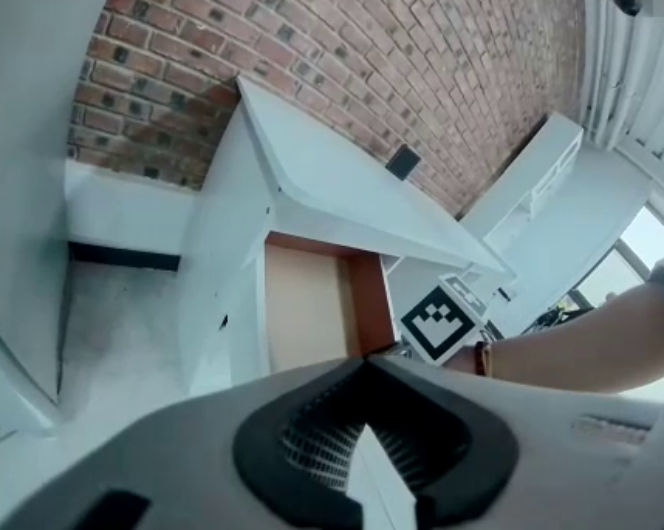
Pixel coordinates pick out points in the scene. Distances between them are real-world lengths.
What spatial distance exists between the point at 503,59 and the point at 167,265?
184.8cm

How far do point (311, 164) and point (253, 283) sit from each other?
0.591 ft

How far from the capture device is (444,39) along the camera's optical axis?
60.9 cm

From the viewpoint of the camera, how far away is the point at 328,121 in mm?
759

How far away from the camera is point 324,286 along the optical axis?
53.6cm

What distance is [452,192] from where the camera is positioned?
1486 millimetres

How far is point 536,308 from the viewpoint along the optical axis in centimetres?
219.2

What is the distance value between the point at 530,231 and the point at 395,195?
9.172 ft

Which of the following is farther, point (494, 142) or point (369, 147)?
point (494, 142)

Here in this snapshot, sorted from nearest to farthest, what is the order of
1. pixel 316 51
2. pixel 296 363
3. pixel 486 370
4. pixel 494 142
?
pixel 486 370 < pixel 296 363 < pixel 316 51 < pixel 494 142

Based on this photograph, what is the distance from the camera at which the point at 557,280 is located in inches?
79.69

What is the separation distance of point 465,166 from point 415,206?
3.435ft

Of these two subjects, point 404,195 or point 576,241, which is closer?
point 404,195

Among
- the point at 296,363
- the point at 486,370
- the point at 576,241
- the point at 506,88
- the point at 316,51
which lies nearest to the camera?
the point at 486,370

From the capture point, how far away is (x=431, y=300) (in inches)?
8.48

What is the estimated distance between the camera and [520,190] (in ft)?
4.510

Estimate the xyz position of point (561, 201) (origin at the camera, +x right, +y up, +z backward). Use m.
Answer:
(2.706, 0.714, -1.948)

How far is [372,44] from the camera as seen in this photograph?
57.4cm

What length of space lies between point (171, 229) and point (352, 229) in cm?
75.2

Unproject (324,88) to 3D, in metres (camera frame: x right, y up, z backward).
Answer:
(-0.040, 0.584, -0.657)

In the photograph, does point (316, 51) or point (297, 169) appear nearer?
point (297, 169)

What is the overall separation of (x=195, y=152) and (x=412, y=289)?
3.278 feet

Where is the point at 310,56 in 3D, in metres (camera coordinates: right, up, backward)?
(-0.084, 0.630, -0.557)
